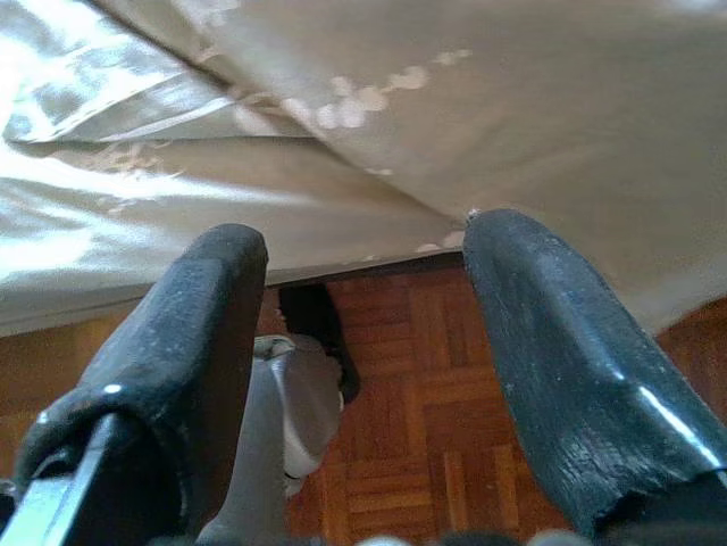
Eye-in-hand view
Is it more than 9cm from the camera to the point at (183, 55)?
yes

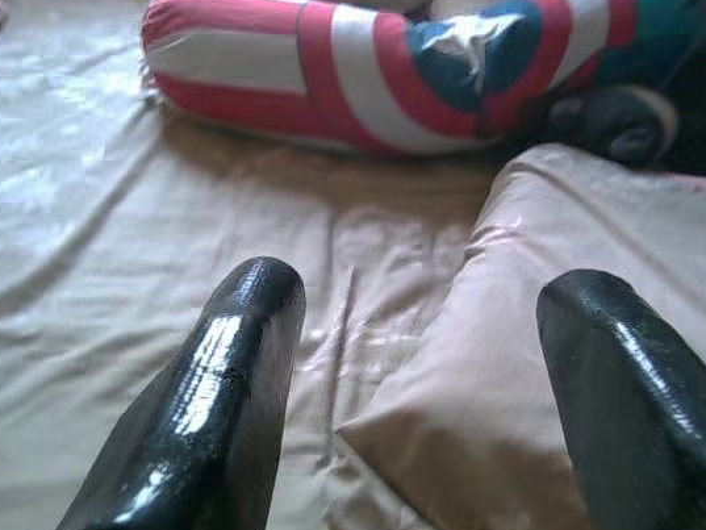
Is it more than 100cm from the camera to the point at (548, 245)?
no

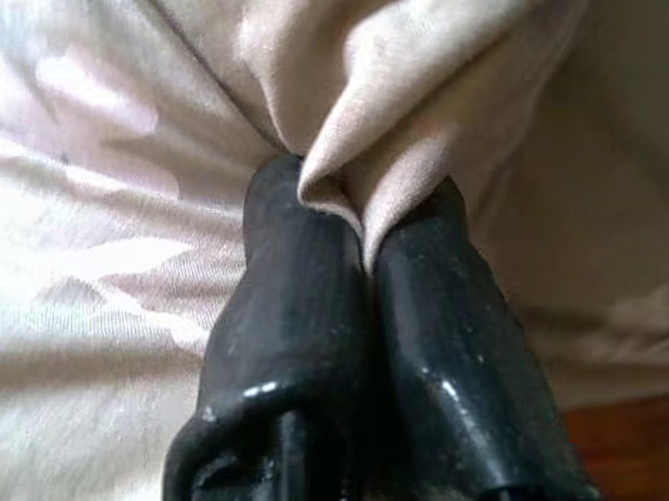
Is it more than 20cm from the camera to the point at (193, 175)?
no

